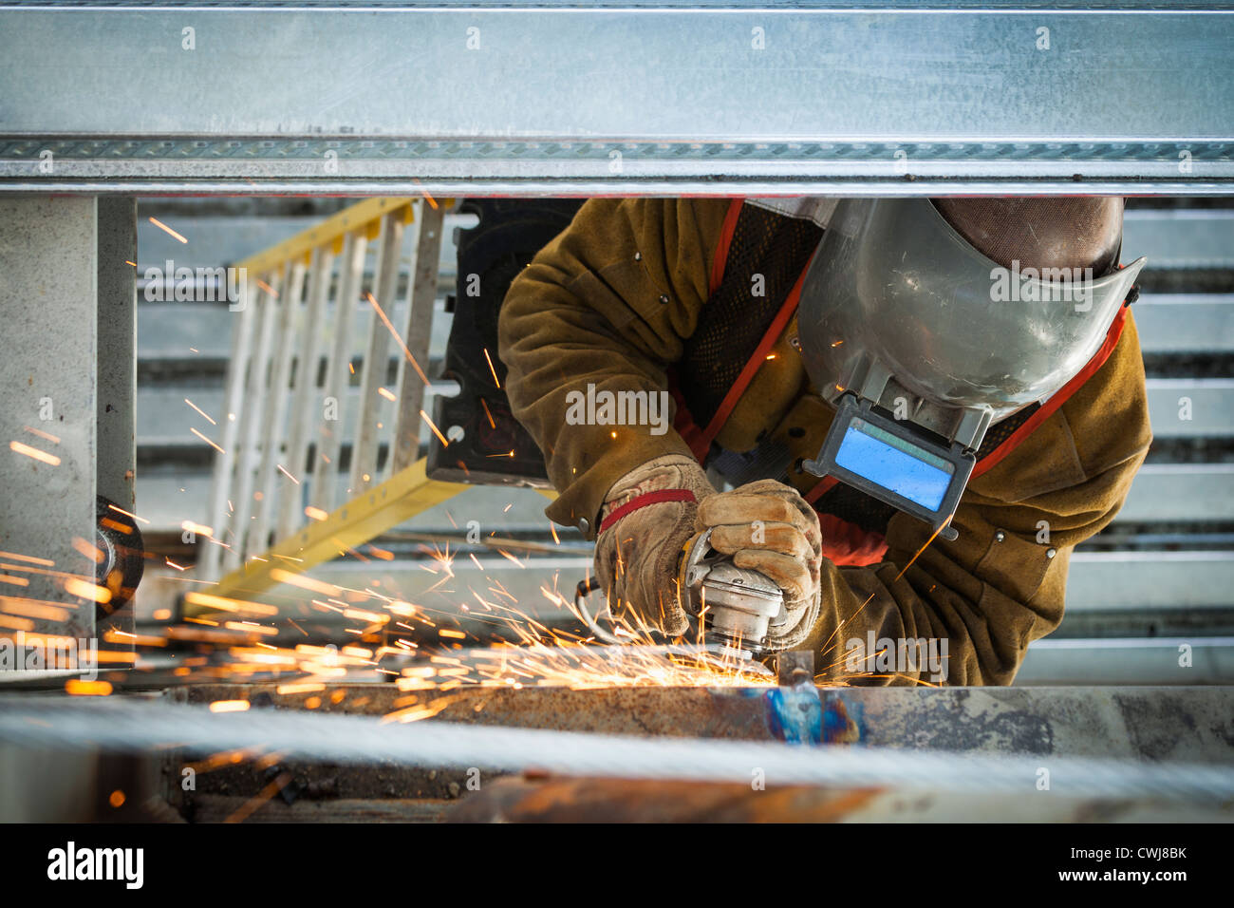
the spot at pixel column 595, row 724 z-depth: 1.21m
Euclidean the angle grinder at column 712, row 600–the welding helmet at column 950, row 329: 0.30m
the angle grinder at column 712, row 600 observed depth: 1.38m
